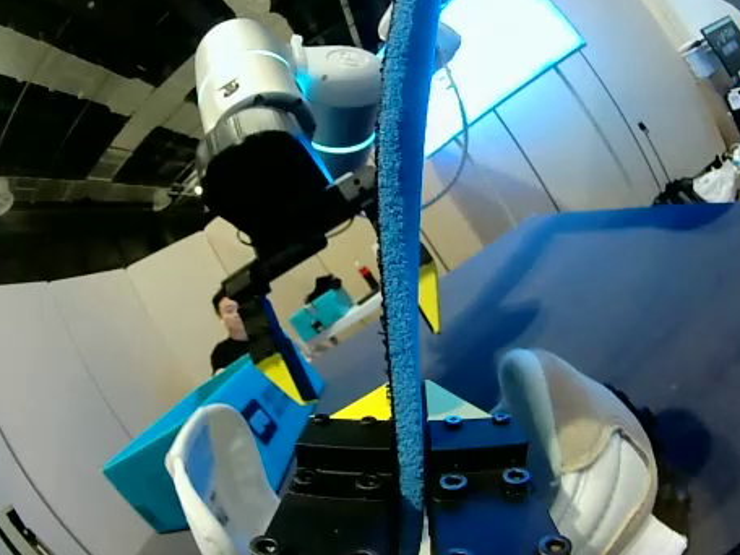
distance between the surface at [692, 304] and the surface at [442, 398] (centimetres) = 24.4
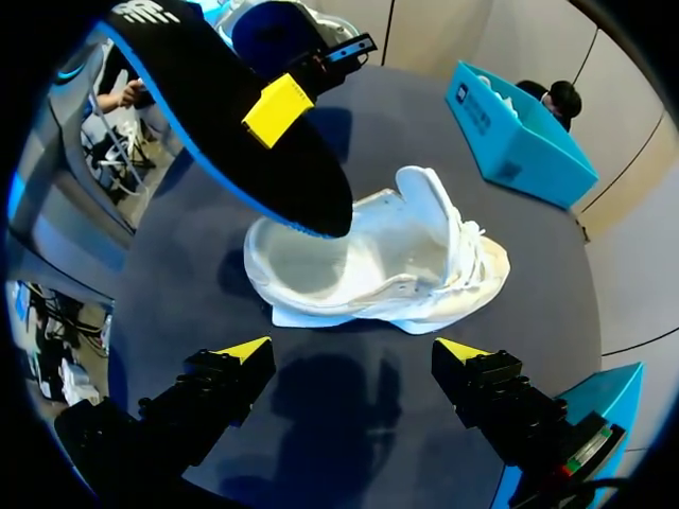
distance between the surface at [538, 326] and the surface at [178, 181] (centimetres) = 66.9
